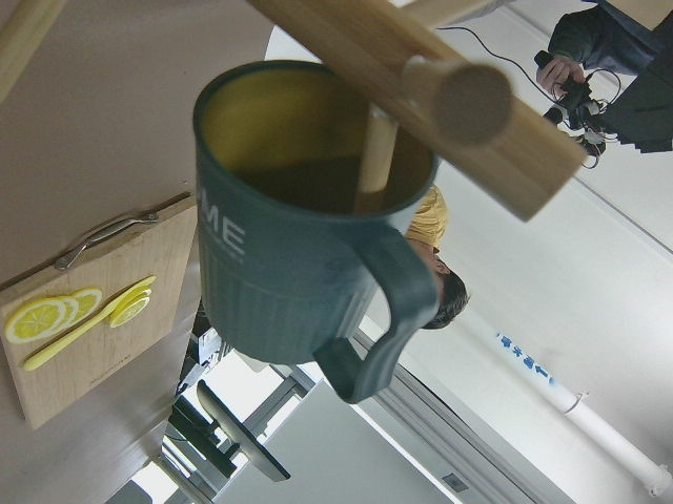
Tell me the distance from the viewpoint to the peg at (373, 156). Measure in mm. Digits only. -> 157
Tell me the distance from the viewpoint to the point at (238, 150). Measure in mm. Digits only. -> 196
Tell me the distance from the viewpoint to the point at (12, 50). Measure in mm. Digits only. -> 140
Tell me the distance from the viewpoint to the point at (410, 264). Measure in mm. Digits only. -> 144
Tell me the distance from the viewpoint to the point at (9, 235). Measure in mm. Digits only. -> 404
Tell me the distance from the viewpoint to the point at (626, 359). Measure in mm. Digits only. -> 2499
